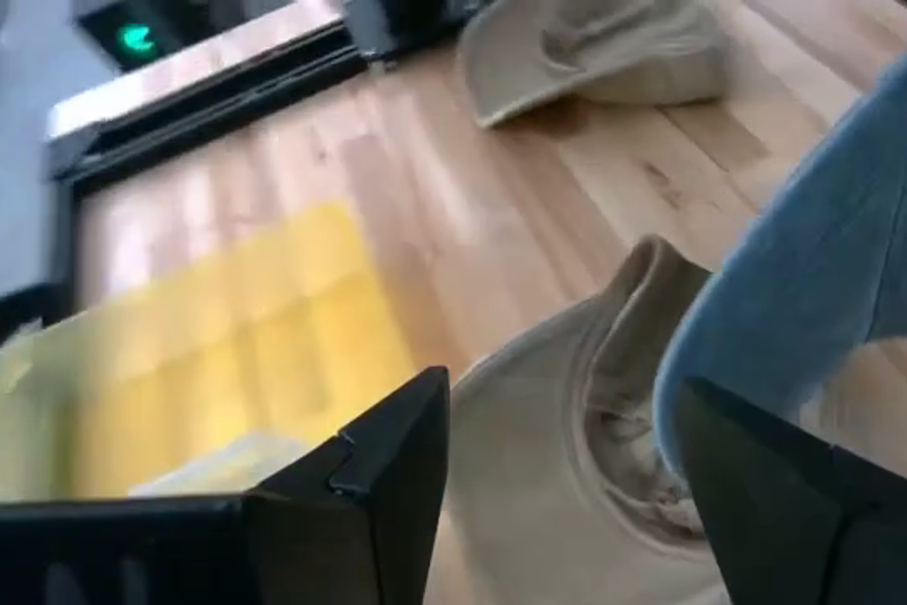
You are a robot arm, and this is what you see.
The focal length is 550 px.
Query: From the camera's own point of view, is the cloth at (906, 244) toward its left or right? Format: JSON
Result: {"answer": "right"}
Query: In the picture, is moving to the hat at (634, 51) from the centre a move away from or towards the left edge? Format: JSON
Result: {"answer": "away from"}
